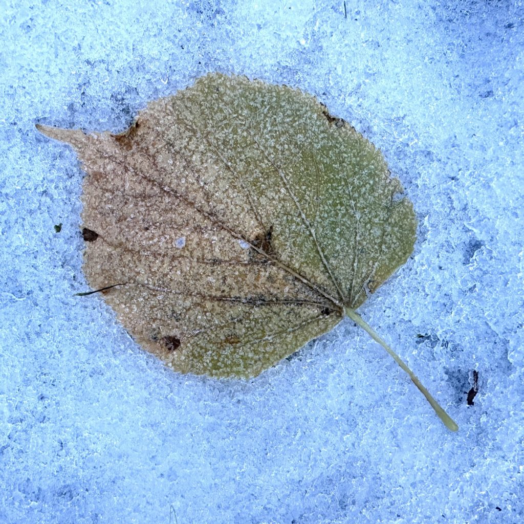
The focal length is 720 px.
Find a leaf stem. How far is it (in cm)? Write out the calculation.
Location: (404, 366)
Opposite edges: (348, 307), (457, 429)
Size in pixels = sqrt((457 - 348)**2 + (429 - 307)**2) = 164 px
Physical size ~ 3.0 cm
Distance = focal length * physical size / size in pixels = 720 * 3.0 / 164 = 13.2 cm
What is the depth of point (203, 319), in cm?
13.1
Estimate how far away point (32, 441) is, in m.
0.141
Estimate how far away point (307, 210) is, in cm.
12.8
